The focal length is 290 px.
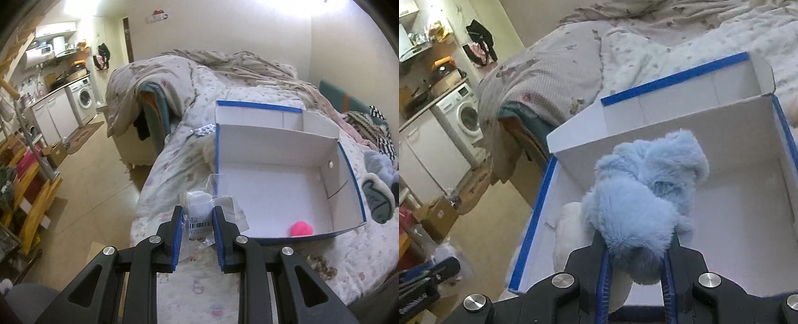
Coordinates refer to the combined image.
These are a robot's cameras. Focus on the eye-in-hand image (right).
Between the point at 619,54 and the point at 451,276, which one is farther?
the point at 619,54

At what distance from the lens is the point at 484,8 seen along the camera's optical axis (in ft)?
10.961

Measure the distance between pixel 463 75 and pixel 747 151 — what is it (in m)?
3.373

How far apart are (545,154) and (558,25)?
4.275ft

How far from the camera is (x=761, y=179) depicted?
1.168 ft

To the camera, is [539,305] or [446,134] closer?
[539,305]

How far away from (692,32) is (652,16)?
317mm

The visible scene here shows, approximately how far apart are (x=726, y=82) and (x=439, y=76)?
128.87 inches

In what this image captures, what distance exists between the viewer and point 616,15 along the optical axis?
4.913 feet

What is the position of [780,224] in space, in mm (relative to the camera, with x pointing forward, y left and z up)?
(300, -223, -81)

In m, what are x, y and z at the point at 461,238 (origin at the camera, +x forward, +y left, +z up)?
(1.847, 0.986, -0.544)

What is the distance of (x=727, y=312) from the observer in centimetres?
6.1

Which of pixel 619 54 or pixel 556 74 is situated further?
pixel 619 54

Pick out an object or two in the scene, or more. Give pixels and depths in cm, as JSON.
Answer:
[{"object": "fluffy light-blue plush", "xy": [646, 194], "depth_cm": 11.5}]

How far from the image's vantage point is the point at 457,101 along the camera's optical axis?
2.856 metres

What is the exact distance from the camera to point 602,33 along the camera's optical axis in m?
1.230

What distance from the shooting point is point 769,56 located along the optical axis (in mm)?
717

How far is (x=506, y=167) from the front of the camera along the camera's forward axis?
89.9 cm
